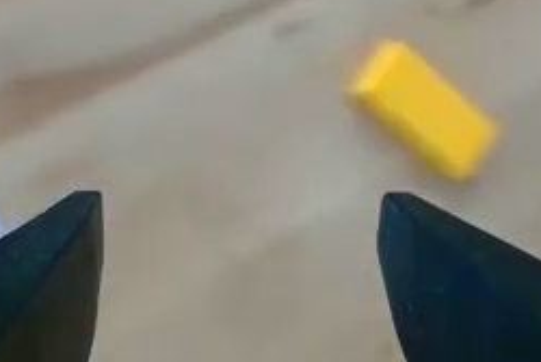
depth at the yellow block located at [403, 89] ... 12.2 inches
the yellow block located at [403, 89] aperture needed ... 1.2 inches
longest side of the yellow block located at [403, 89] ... 2.6 inches
